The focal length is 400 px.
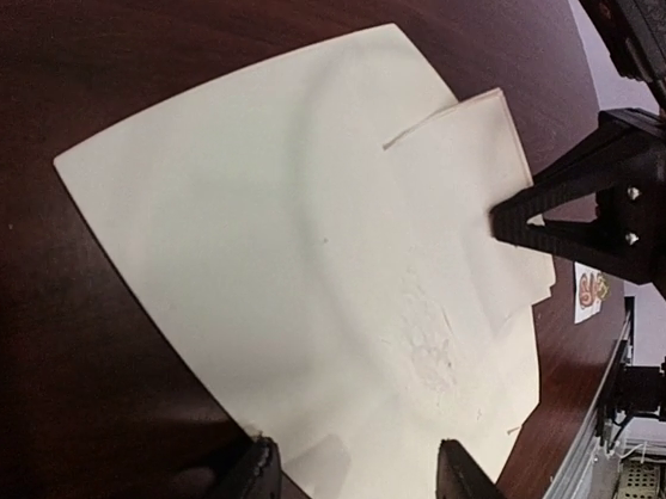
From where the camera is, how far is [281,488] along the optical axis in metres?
0.097

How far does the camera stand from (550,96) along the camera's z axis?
0.968 ft

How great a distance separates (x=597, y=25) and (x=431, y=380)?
16.3 centimetres

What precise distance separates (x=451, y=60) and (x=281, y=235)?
0.442 ft

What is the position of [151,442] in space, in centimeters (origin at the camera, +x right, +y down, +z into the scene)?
(-4.1, 4.2, 7.6)

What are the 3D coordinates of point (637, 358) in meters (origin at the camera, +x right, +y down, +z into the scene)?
(0.559, 0.203, 0.575)

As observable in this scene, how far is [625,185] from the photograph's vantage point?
0.436ft

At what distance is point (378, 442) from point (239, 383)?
0.056 metres

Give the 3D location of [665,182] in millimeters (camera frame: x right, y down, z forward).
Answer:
(130, -27, 119)

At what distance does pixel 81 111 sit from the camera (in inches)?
2.82

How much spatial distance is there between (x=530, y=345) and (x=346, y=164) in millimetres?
167

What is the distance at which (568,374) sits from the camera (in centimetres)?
27.6

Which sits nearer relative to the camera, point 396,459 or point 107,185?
point 107,185

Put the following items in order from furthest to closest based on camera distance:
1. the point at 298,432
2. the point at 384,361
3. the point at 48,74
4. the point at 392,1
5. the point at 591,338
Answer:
the point at 591,338
the point at 392,1
the point at 384,361
the point at 298,432
the point at 48,74

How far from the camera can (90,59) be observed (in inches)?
2.84

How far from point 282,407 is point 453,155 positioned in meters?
0.115

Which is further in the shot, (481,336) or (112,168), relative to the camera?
(481,336)

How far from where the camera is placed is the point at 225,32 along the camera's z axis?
0.096 metres

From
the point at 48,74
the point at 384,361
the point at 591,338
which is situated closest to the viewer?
the point at 48,74

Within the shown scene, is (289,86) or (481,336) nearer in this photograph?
(289,86)

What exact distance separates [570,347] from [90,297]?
32.8 centimetres

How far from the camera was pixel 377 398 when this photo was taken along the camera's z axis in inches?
4.82

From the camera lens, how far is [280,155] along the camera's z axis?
0.342 feet
